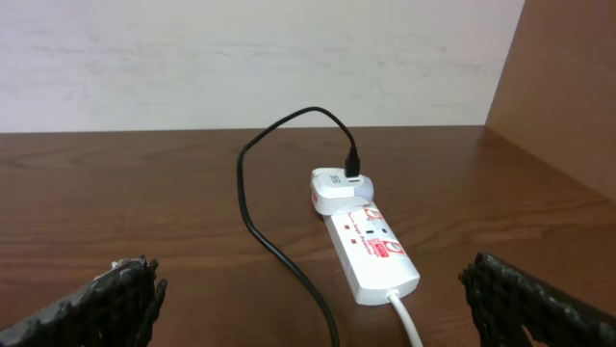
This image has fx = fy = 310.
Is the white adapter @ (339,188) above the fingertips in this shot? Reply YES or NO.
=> YES.
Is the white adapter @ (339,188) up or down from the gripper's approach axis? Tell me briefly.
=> It's down.
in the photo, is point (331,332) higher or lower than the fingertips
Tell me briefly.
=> Point (331,332) is lower in the photo.
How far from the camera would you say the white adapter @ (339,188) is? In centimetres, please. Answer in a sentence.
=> The estimated depth of the white adapter @ (339,188) from the camera is 35.4 cm.
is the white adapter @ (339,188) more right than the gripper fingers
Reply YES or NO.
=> YES
